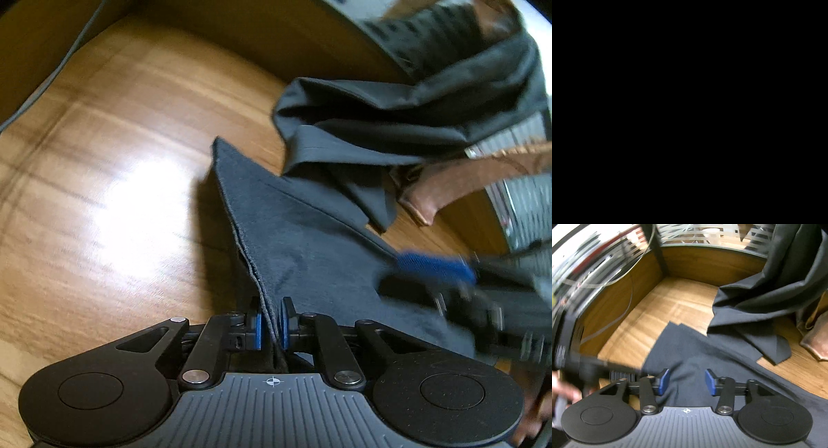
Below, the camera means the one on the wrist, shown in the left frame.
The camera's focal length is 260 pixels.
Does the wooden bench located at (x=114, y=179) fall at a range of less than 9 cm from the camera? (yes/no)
no
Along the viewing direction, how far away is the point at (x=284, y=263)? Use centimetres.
20.3 cm
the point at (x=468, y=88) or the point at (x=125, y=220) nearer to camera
the point at (x=125, y=220)
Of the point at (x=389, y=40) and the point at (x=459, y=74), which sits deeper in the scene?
the point at (x=389, y=40)
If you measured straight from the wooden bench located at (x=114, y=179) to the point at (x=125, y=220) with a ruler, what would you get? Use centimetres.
3.3 cm
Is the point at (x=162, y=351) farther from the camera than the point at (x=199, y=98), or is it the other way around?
the point at (x=199, y=98)
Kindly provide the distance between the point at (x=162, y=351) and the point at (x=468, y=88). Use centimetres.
33.0 cm
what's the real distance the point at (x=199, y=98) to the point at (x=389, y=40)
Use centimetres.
23.4 cm
